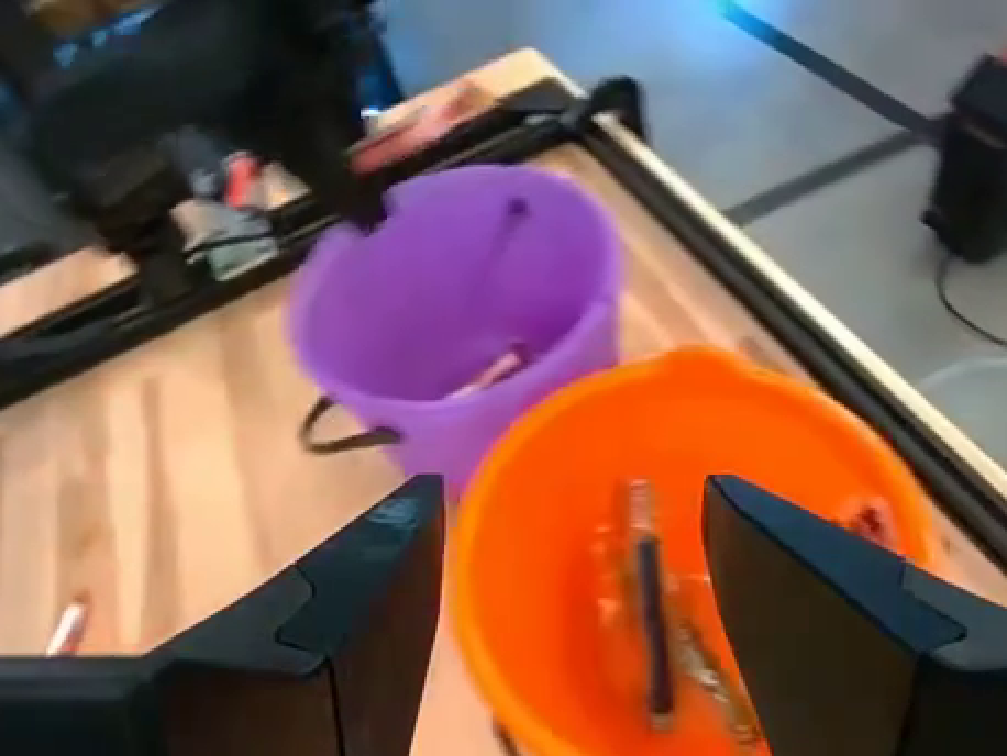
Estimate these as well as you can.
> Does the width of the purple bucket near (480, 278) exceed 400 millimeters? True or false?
False
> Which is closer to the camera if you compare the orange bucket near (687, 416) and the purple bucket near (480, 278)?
The orange bucket
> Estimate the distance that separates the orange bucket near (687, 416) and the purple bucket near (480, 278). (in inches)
8.0 inches
